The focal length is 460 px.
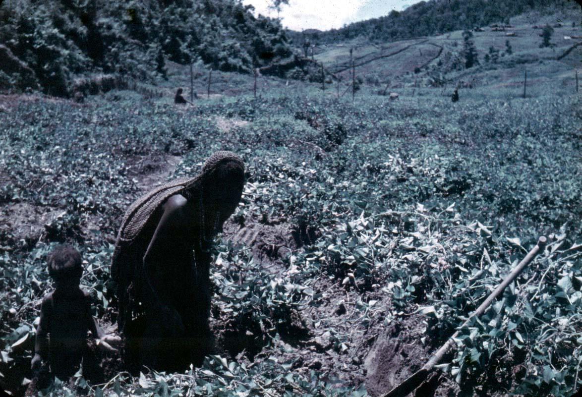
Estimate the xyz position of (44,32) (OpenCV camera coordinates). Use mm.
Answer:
(-9313, -6283, 17469)

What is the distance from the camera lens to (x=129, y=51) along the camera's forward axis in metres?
23.5

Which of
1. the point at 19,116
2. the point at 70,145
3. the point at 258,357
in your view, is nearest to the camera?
the point at 258,357

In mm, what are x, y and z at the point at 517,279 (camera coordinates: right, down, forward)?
(1460, 523, 2973)

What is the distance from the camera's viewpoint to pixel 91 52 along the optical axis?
68.8 feet

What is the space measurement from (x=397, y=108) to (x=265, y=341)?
15263mm

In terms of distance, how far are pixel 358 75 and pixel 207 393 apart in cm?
5177

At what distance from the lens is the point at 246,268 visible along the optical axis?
12.8 ft

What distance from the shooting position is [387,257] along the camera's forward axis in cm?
387

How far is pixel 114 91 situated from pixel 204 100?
3.84m

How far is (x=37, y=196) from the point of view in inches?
217

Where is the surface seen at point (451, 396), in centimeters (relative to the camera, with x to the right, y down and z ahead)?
(90, 111, 259)

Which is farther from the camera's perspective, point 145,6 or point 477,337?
point 145,6

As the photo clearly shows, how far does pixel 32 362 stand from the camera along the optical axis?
8.60 feet

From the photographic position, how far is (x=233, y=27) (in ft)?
119

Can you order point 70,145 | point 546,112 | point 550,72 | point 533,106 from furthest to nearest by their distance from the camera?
1. point 550,72
2. point 533,106
3. point 546,112
4. point 70,145

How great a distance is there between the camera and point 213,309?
11.4 ft

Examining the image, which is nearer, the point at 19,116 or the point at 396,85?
the point at 19,116

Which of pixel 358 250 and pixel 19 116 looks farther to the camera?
pixel 19 116

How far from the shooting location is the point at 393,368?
3043 millimetres

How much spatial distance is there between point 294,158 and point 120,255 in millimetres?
5336

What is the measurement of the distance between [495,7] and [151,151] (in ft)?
163

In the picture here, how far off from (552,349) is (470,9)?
2355 inches
